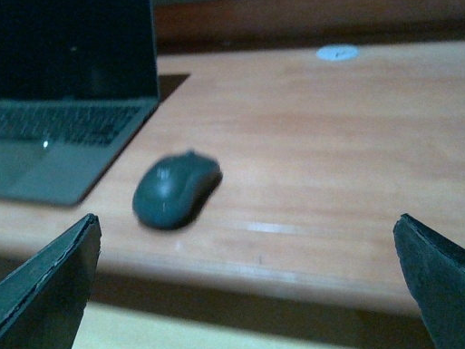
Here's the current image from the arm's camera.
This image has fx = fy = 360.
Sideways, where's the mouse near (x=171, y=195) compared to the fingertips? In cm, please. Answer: 4.4 cm to the left
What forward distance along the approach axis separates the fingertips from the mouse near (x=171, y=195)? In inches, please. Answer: approx. 6.3 in
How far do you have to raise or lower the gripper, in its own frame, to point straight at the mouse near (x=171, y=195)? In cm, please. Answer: 11.1 cm down
